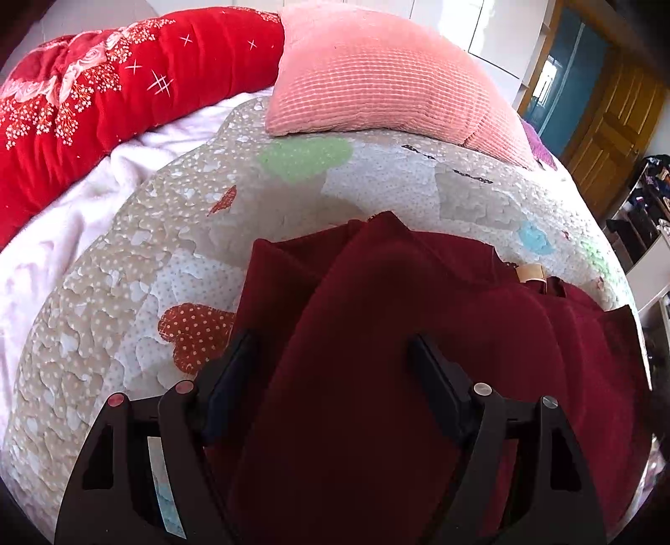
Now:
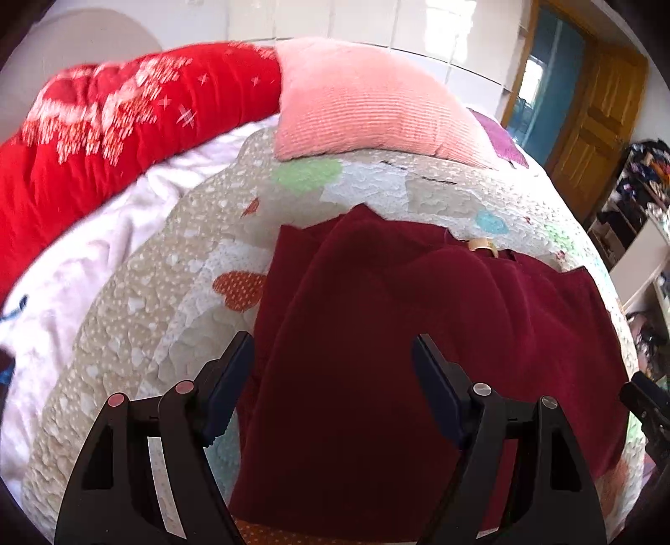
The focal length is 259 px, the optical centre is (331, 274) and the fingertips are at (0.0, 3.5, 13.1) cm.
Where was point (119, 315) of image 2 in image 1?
[52, 356]
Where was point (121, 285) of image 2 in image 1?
[55, 312]
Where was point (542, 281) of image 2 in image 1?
[593, 325]
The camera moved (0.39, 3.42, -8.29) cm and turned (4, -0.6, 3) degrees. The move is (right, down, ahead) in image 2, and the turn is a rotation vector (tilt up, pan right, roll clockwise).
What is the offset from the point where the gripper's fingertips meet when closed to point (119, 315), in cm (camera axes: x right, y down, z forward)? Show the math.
Match in image 1: (52, 356)
Lens distortion: too large to triangulate
Depth ≈ 16.6 cm
Right of the camera ≈ -18.2 cm
Down from the camera ≈ 3.5 cm
From the fingertips = (right, down, depth) - fingertips = (-18.2, 3.5, 16.6) - (0.0, 3.5, 13.1) = (-18.2, 0.0, 3.5) cm
If I closed now, would that point be between the fingertips? no
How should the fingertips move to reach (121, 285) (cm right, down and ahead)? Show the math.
Match in image 1: (55, 312)
Lens distortion: too large to triangulate
Depth ≈ 18.3 cm
Right of the camera ≈ -19.6 cm
Down from the camera ≈ 1.0 cm
From the fingertips = (right, down, depth) - fingertips = (-19.6, 1.0, 18.3) - (0.0, 3.5, 13.1) = (-19.6, -2.5, 5.2) cm
If I closed now, would that point be between the fingertips? no
